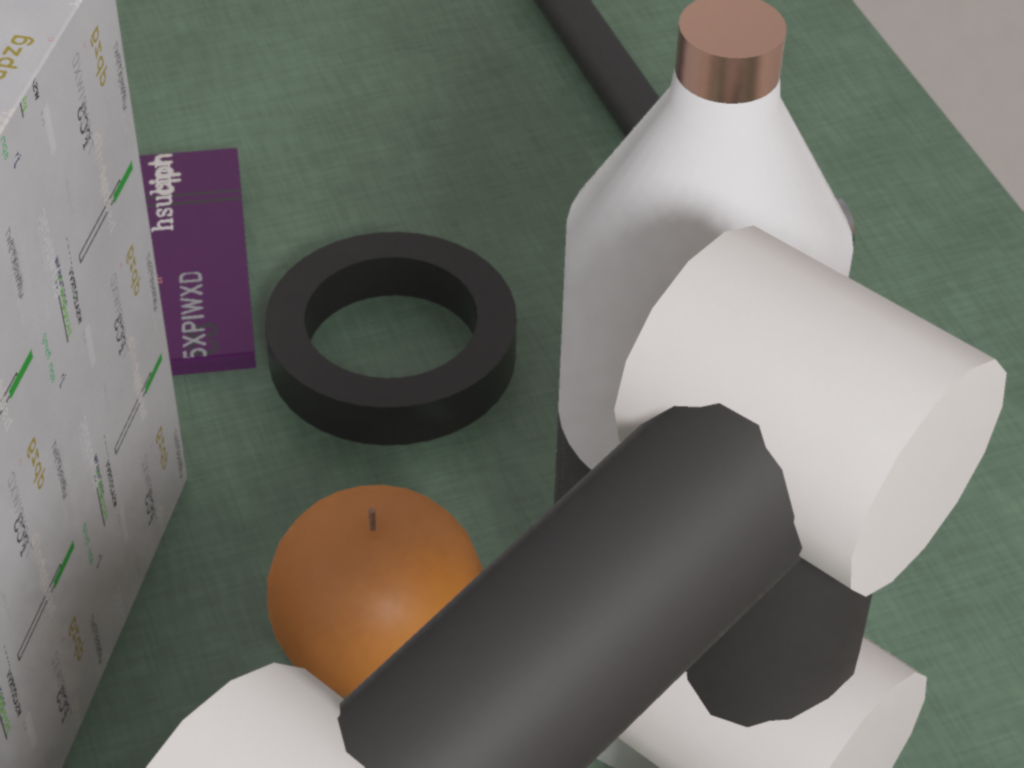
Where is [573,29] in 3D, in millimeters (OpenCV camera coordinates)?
(32, -182, 1054)

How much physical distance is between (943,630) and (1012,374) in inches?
5.98

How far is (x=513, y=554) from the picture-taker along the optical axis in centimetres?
49.8

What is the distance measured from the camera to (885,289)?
955 millimetres

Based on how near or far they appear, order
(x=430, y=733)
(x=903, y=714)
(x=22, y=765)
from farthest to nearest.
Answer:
(x=22, y=765)
(x=903, y=714)
(x=430, y=733)

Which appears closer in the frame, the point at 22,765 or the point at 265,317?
the point at 22,765

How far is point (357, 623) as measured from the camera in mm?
739

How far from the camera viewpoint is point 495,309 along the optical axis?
907mm

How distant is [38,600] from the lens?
712 mm

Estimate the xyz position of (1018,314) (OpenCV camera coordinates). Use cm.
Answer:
(23.3, -3.2, 94.4)

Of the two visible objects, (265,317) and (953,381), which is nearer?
(953,381)

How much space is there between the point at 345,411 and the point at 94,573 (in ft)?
0.48

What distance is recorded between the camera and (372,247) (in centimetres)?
93.4

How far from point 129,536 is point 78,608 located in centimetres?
5.3

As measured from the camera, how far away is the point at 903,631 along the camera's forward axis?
0.82 m

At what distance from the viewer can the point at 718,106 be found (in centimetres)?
57.7

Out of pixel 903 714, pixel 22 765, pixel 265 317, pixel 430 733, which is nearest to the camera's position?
pixel 430 733

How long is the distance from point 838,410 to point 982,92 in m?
1.85

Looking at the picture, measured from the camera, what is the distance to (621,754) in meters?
0.76

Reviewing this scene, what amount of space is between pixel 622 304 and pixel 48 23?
8.12 inches

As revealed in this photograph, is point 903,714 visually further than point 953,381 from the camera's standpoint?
Yes

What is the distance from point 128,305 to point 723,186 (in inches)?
10.40

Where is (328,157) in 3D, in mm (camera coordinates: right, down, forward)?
(-91, -112, 1015)
